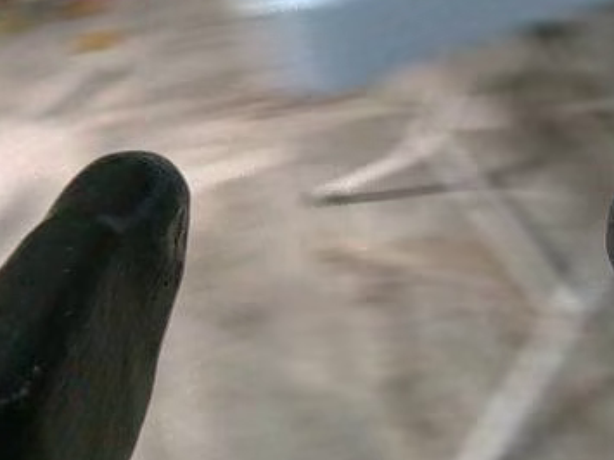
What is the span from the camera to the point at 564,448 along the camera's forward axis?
0.829 metres

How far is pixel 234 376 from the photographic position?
978 millimetres

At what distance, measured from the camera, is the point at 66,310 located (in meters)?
0.067

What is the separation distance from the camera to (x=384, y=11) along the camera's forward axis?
261mm

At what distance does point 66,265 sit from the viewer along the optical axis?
0.072m

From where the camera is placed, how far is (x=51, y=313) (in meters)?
0.066

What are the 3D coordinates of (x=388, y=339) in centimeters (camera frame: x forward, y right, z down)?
(98.2, 11.4, 15.1)

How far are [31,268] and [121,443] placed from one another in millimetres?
23

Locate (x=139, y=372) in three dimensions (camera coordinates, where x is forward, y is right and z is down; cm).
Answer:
(8.5, -1.9, 1.6)

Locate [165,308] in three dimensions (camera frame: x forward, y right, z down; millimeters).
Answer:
(95, -18, 10)

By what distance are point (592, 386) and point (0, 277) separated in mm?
904

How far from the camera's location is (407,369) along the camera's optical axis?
3.097 feet

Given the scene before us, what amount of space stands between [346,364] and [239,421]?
15.6cm

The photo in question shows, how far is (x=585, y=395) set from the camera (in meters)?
0.864

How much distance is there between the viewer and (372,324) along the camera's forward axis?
100.3cm
